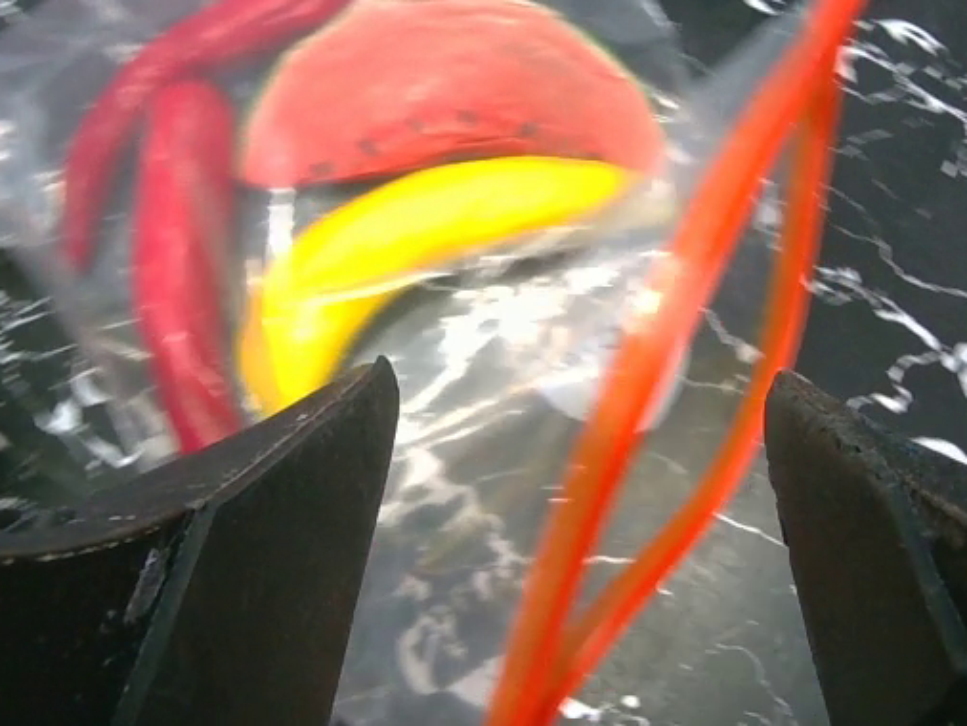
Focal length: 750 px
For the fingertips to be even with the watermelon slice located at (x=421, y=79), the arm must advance 14 cm.
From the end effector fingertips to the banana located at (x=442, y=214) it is 11 cm.
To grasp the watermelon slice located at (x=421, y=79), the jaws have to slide left.
